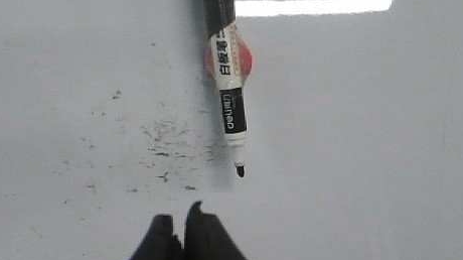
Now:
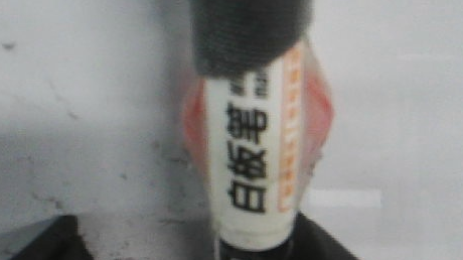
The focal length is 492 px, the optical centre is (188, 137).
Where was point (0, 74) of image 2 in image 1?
[150, 53]
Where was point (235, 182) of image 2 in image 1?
[221, 65]
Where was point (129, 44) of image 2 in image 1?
[189, 42]
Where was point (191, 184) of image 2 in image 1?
[209, 94]
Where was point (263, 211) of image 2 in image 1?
[230, 74]
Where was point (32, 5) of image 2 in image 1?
[162, 31]
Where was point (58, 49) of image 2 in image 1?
[168, 44]
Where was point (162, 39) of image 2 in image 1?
[198, 40]
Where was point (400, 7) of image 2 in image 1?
[268, 28]
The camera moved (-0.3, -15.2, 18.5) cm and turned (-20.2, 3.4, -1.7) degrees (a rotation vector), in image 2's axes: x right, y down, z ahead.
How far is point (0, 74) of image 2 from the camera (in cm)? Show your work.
In image 1: (150, 53)
Lens distortion: small
Corrected for the turn = (150, 53) rotated by (20.2, -3.4, 1.7) degrees = (119, -149)
Disparity in y = -149 − 74 = -223 px
Pixels from centre = -149 − 137 = -286 px
Depth = (focal length × move down − pixels from centre × move ahead) ÷ disparity = (492 × (-15.2) − (-286) × 18.5) ÷ (-223) = (-7478.4 − (-5291)) ÷ (-223) = -2187.4 ÷ (-223) = 9.8 cm
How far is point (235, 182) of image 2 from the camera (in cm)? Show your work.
In image 1: (221, 65)
Lens distortion: small
Corrected for the turn = (221, 65) rotated by (20.2, -3.4, 1.7) degrees = (199, -129)
Disparity in y = -129 − 182 = -311 px
Pixels from centre = -129 − 137 = -266 px
Depth = (focal length × move down − pixels from centre × move ahead) ÷ disparity = (492 × (-15.2) − (-266) × 18.5) ÷ (-311) = (-7478.4 − (-4921)) ÷ (-311) = -2557.4 ÷ (-311) = 8.2 cm
